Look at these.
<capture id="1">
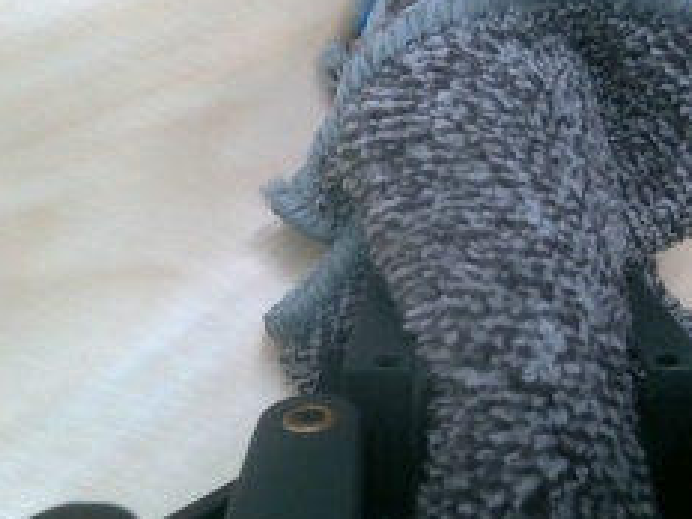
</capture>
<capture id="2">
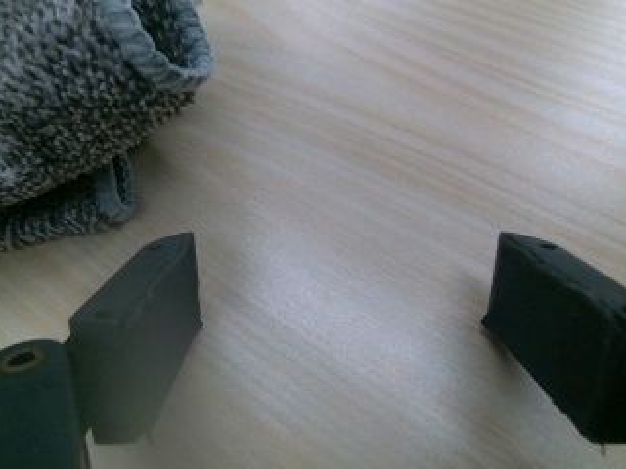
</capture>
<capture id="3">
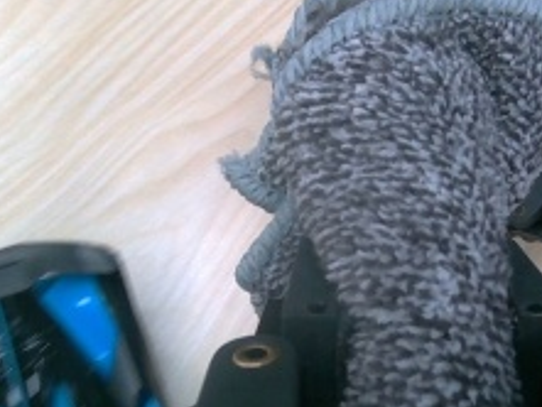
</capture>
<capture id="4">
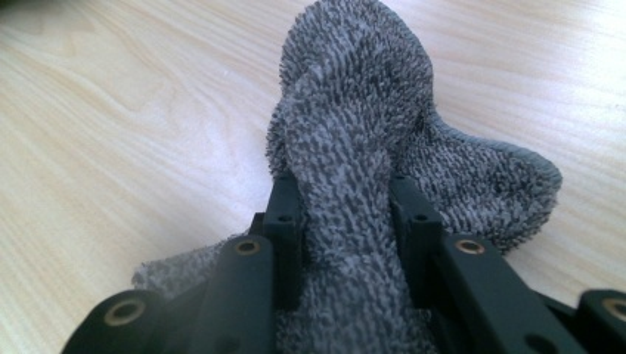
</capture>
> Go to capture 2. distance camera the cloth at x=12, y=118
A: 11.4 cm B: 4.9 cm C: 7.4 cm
C
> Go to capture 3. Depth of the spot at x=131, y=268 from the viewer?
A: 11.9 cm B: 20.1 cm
B
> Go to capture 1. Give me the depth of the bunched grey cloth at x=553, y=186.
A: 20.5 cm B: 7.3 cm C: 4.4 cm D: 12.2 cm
B
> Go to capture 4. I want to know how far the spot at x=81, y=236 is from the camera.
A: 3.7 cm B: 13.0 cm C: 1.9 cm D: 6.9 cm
B
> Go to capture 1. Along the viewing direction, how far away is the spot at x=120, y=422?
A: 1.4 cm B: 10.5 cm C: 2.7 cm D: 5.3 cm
B
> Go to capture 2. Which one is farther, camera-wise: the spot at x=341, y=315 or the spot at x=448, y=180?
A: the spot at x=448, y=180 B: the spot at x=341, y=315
A
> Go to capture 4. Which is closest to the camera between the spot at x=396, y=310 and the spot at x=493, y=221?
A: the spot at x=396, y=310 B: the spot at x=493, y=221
A
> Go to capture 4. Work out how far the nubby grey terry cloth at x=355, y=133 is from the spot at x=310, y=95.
1.6 cm
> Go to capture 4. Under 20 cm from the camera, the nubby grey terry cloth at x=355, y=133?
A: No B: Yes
B
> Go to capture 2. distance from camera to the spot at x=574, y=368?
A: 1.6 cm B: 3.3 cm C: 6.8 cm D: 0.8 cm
C
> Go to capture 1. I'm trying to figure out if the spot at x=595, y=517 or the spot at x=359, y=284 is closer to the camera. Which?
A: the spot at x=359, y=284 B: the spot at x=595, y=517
B
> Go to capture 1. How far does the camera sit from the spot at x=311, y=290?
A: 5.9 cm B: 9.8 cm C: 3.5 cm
B
